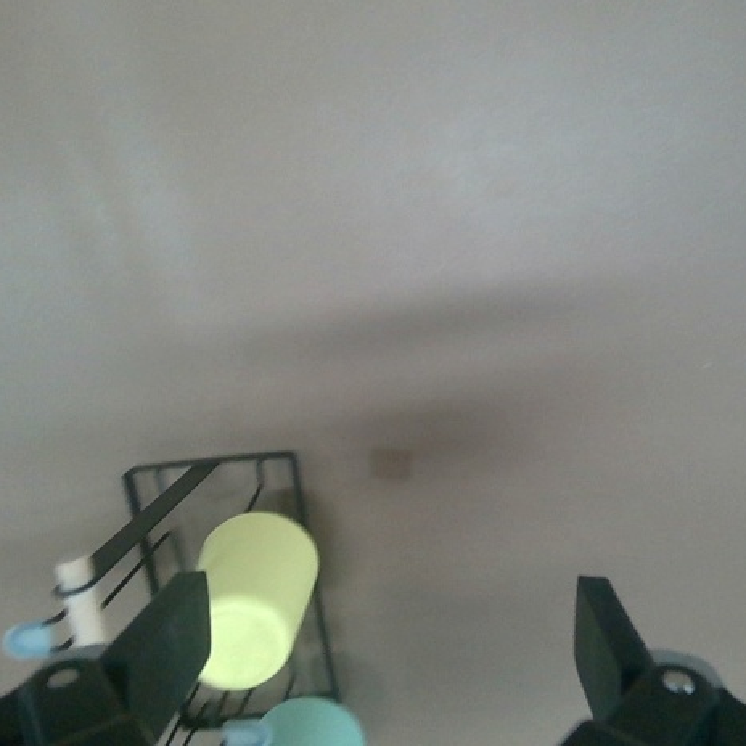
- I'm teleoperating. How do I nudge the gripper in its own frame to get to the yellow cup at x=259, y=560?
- left by 0.092 meters; down by 0.078 meters; forward by 0.190 meters
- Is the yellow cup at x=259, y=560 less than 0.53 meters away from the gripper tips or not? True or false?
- true
